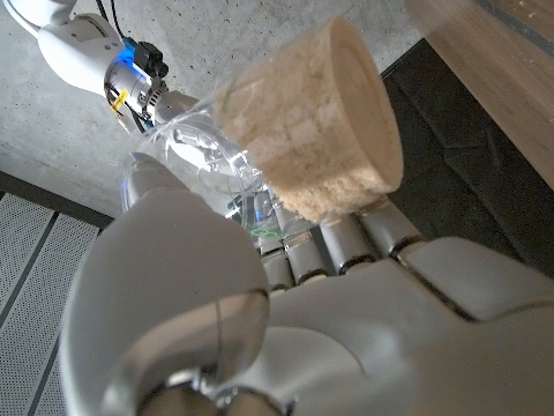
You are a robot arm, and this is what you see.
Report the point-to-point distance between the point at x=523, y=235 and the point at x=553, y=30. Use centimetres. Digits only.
30.3
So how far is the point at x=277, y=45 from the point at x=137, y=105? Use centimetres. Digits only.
61.9
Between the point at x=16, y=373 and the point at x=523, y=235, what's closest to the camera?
point at x=523, y=235
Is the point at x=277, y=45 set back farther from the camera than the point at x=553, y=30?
Yes.
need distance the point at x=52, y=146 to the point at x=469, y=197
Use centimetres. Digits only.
145.3
